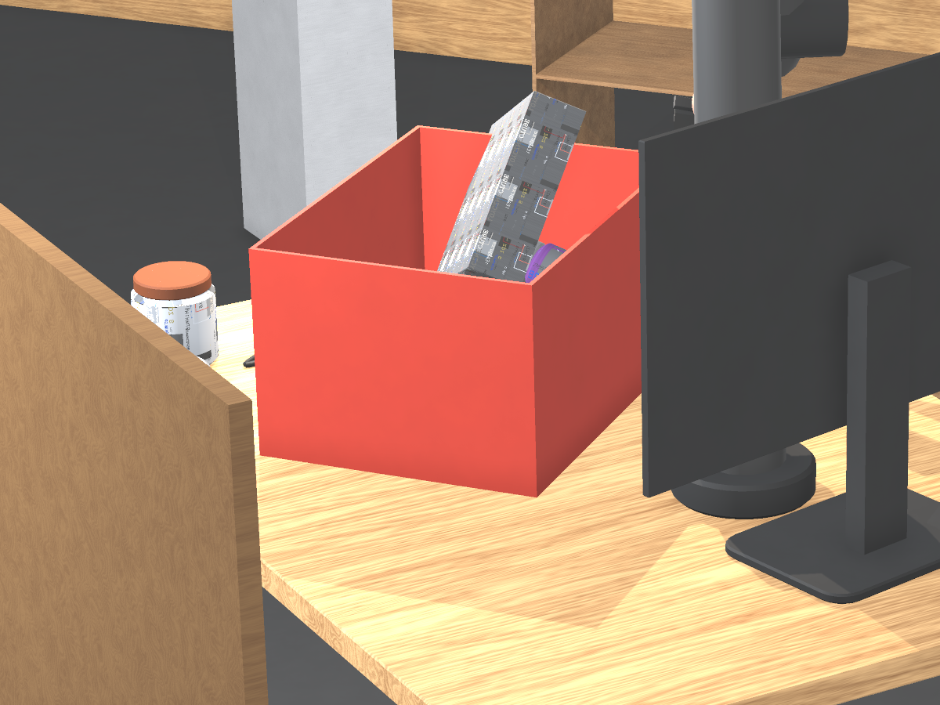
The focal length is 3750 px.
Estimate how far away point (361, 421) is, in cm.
368.0
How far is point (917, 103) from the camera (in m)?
3.38
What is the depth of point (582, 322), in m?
3.68
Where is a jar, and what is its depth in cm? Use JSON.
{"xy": [180, 304], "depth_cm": 391.7}
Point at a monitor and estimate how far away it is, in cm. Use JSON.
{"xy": [800, 314], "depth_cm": 335.9}
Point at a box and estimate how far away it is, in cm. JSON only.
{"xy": [513, 189], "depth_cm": 372.2}
